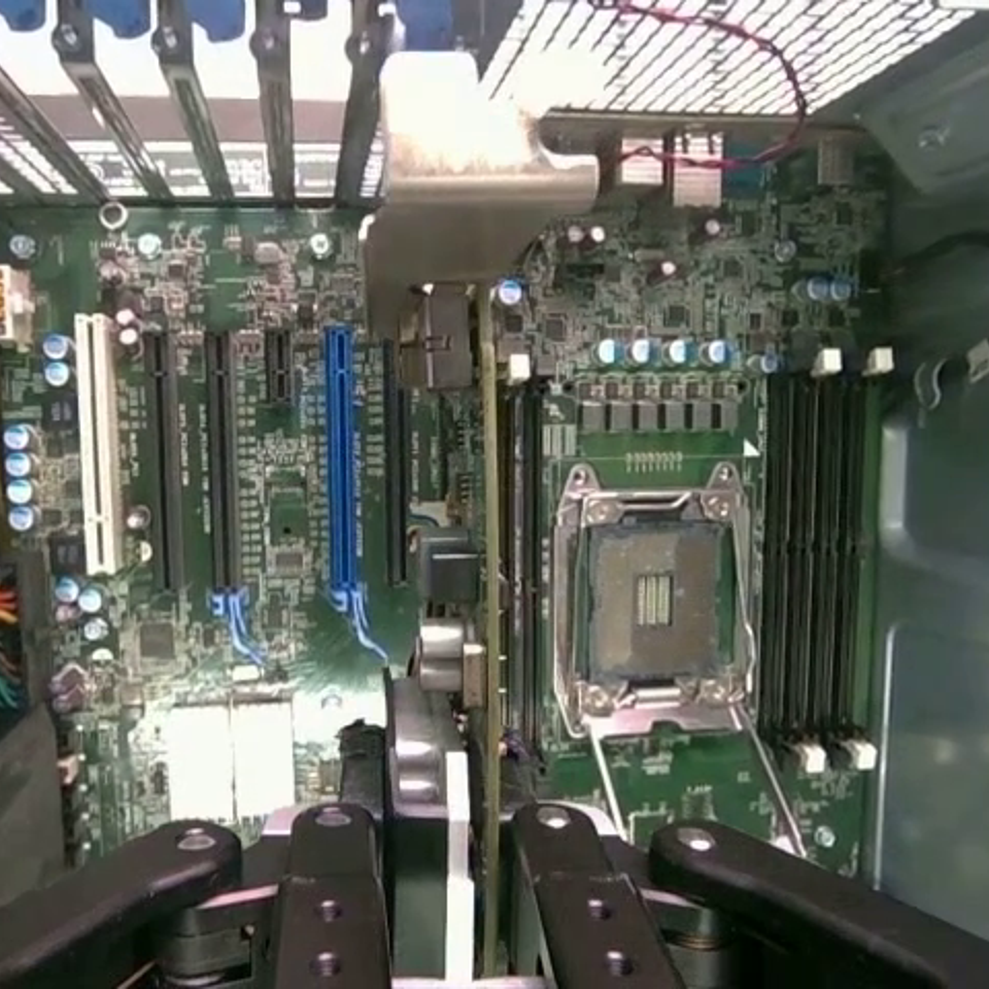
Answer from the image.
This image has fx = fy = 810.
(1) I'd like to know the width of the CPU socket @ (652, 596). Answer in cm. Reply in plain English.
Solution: A gripper closing on the CPU socket @ (652, 596) needs an opening of about 8 cm.
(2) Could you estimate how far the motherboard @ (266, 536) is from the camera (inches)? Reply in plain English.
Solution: The motherboard @ (266, 536) has a depth from the camera of 11 in.
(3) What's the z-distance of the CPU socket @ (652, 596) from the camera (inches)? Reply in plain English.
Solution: From the lens, the CPU socket @ (652, 596) is about 12 in away.
